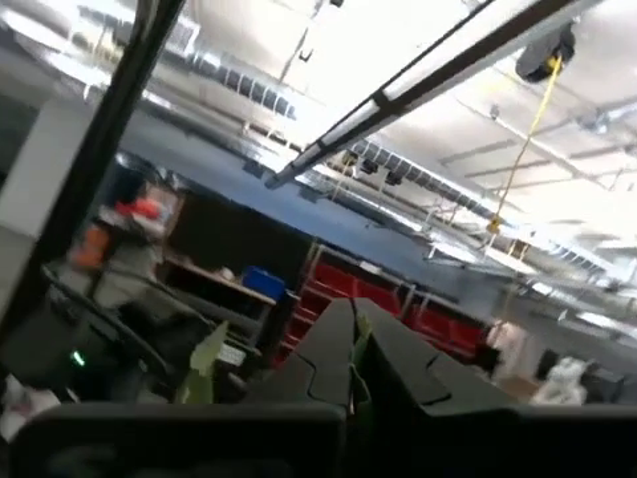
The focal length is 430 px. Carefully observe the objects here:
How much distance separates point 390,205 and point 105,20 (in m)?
3.463

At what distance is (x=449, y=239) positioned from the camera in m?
5.334

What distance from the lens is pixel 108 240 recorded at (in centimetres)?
242.8

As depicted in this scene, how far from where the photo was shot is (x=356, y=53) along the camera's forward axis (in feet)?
10.405

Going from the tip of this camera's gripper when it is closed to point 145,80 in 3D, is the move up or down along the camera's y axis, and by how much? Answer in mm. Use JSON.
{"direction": "up", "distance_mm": 241}

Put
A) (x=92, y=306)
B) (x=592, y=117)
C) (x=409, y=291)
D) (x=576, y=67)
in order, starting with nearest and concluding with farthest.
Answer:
(x=92, y=306) < (x=576, y=67) < (x=592, y=117) < (x=409, y=291)

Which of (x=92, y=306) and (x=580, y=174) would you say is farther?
(x=580, y=174)

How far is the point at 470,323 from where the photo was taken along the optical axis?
518.9 centimetres

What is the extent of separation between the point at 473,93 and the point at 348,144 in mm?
1109

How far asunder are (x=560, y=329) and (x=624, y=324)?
0.639 metres

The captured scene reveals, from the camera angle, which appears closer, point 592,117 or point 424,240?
point 592,117

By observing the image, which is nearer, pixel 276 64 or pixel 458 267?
pixel 276 64

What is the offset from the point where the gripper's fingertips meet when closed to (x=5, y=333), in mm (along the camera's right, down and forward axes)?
(-424, 107, 445)

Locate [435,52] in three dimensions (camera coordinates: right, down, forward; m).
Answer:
(0.438, -0.696, 1.613)

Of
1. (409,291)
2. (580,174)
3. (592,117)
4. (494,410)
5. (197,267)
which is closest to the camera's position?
(494,410)

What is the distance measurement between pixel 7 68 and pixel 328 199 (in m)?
3.833

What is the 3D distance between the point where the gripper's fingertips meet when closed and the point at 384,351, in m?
0.034

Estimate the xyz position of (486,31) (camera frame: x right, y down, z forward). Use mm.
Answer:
(538, -666, 1387)

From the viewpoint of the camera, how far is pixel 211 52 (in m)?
3.789

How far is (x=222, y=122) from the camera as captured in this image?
477.0cm

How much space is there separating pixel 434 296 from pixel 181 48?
3.776 meters

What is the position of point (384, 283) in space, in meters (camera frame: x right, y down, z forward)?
(0.751, 0.511, 4.958)

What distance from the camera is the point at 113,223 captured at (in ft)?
7.870

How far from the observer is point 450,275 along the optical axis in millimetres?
5372

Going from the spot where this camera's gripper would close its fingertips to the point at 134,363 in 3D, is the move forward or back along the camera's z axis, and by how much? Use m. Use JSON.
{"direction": "forward", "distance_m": 0.285}

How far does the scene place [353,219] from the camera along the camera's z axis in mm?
5230

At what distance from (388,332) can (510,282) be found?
584.7cm
